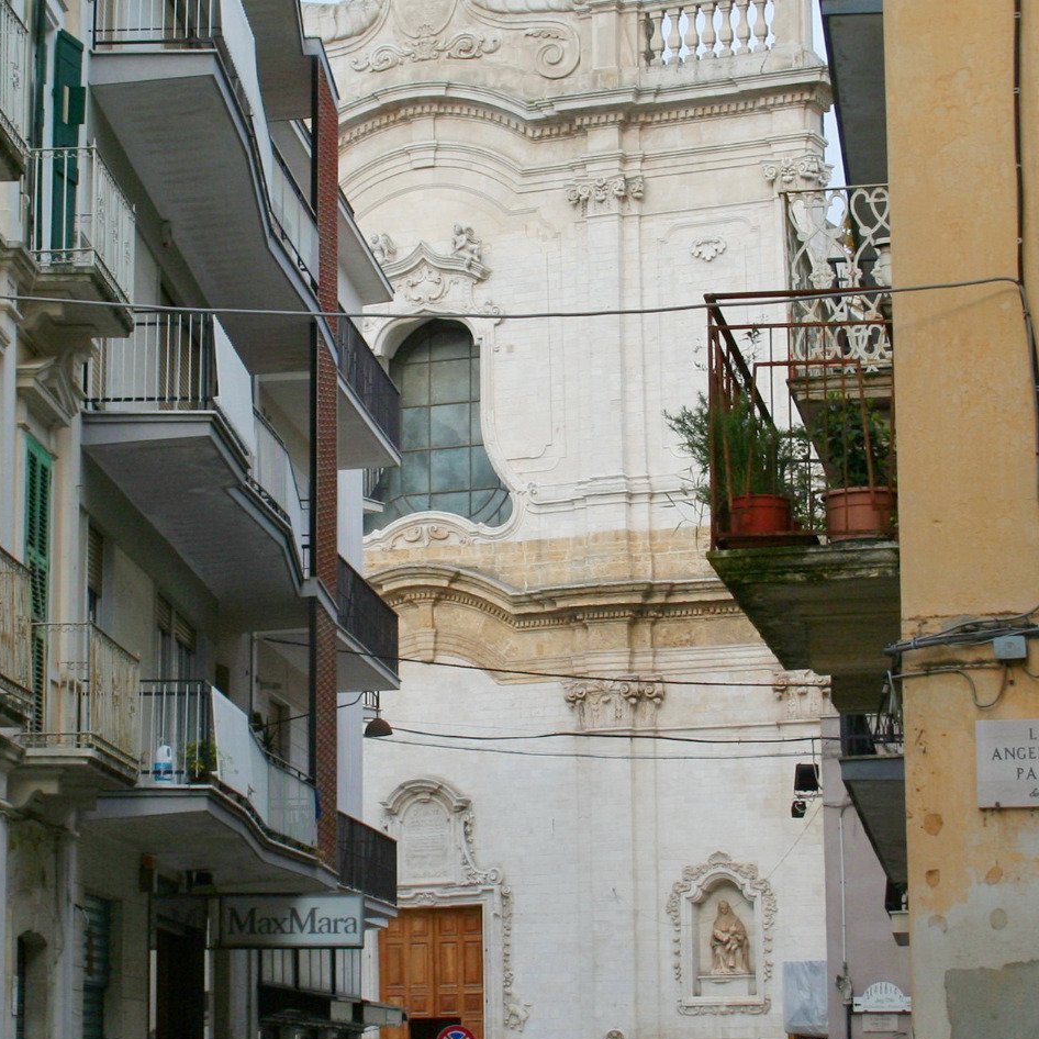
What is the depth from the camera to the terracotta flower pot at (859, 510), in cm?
1100.8
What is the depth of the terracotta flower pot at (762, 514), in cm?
1108.6
